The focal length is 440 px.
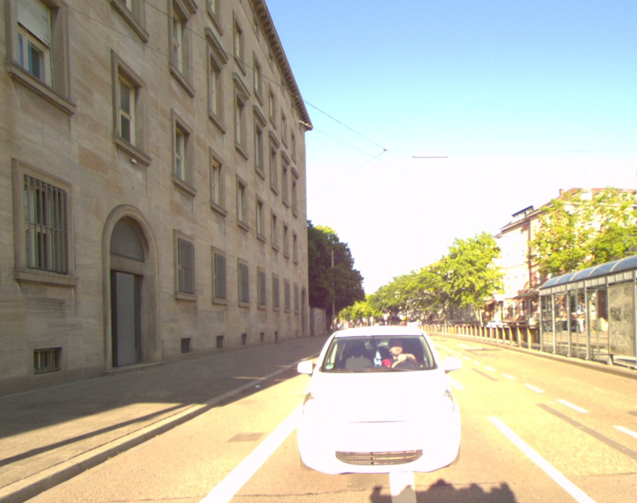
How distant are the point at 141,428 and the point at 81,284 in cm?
583

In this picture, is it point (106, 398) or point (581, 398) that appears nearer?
point (581, 398)

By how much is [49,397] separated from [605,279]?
13.7m

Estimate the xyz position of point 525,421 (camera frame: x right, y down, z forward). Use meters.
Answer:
(3.30, 2.67, 6.35)

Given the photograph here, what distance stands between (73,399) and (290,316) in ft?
80.5

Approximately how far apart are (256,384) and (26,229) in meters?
5.99

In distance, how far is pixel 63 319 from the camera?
11.1 meters

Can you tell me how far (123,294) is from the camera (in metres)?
13.8

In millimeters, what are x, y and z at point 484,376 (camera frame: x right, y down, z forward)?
(4661, 3457, 11526)

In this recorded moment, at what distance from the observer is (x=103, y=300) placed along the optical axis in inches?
492

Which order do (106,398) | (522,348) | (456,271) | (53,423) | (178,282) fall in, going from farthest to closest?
(456,271) → (522,348) → (178,282) → (106,398) → (53,423)

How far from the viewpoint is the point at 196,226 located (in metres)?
18.7

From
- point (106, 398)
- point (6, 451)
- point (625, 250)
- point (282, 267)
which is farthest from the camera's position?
point (625, 250)

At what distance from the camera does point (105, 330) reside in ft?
40.6

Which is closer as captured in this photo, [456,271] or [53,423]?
[53,423]

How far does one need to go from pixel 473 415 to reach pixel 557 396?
2482 millimetres

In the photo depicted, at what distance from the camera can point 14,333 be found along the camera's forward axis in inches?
383

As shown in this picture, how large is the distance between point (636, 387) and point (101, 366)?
1304 centimetres

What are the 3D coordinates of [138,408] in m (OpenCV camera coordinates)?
(-3.36, 3.02, 8.69)

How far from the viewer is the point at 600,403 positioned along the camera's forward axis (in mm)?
7172

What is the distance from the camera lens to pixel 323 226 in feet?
206

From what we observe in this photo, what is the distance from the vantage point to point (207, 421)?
8.02 metres
